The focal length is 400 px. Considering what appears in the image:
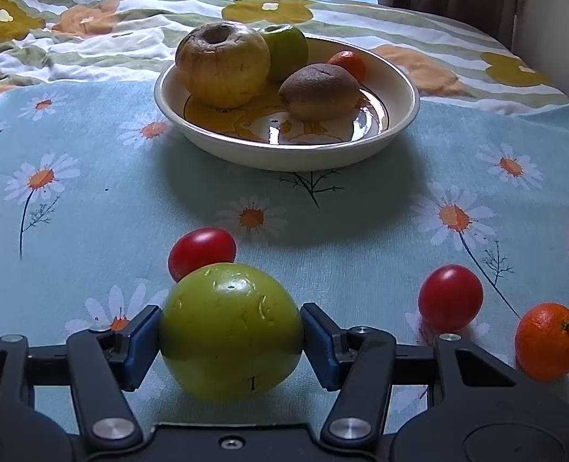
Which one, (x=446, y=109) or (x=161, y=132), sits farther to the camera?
(x=446, y=109)

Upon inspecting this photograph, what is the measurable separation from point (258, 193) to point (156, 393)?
137 mm

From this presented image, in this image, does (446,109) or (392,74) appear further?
(446,109)

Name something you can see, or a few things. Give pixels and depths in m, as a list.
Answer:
- bed [23, 28]: 0.925 m
- small mandarin [548, 342]: 0.152 m

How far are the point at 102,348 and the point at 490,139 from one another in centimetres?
33.3

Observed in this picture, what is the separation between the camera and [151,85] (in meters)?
0.35

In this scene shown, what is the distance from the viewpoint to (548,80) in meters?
0.83

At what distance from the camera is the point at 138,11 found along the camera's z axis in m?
1.01

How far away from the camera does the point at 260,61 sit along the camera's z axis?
0.904ft

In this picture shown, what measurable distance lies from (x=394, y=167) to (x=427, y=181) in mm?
25

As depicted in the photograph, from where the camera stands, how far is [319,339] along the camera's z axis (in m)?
0.12

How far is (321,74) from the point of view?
0.913ft

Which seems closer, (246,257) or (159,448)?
(159,448)

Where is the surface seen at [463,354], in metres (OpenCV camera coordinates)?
(0.046, 0.031, 0.090)

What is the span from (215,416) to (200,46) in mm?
243

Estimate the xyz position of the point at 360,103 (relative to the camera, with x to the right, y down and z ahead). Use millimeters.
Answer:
(65, -104, 318)

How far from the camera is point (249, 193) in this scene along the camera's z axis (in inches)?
9.78

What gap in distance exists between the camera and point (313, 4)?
1.06 meters
